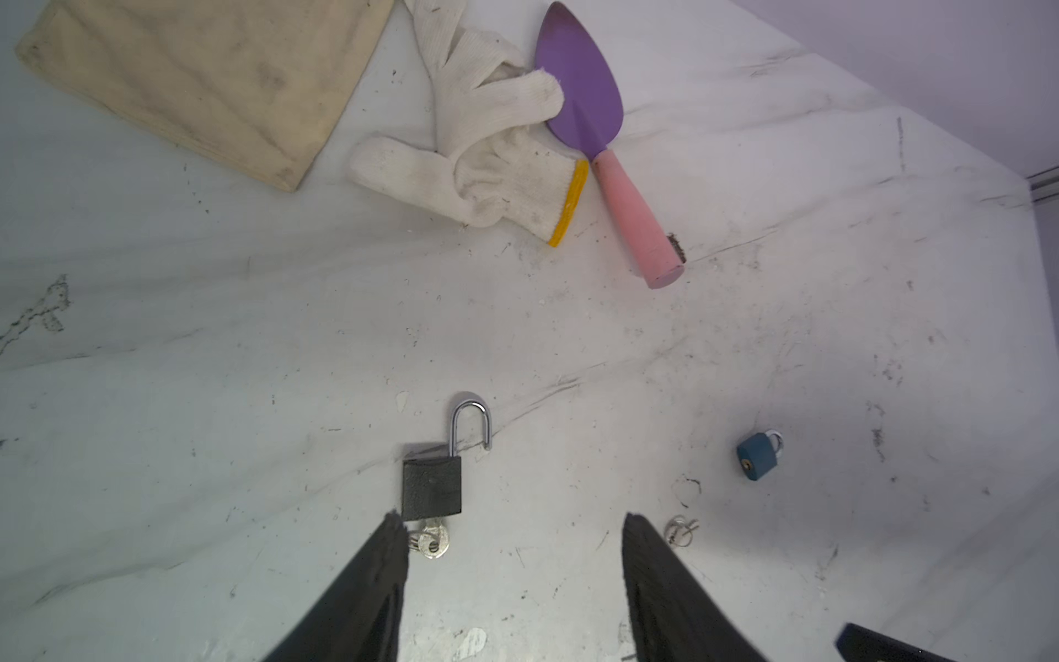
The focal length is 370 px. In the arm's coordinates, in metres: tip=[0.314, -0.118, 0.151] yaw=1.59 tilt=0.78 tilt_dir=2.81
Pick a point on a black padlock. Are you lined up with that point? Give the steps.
Black padlock: at (432, 486)
Spot straight below the gripper: (446, 481)
Error right in the picture ≈ -0.008 m
Error up in the picture ≈ -0.002 m
Picture right, in the arm's axes = (cos(yaw), sin(yaw)) = (cos(1.59), sin(1.59)) = (-0.019, 1.000)
Picture up, in the arm's axes = (-sin(yaw), cos(yaw)) = (-1.000, -0.019)
Move = error right × picture right + error up × picture up = -0.008 × (-0.019, 1.000) + (-0.002) × (-1.000, -0.019) = (0.002, -0.008) m
Target = tip + move = (0.314, -0.118) + (0.002, -0.008) = (0.316, -0.126) m
Length of the move = √(0.002² + (-0.008)²) = 0.008 m
Lined up (within 0.02 m)? 0.008 < 0.02, so yes
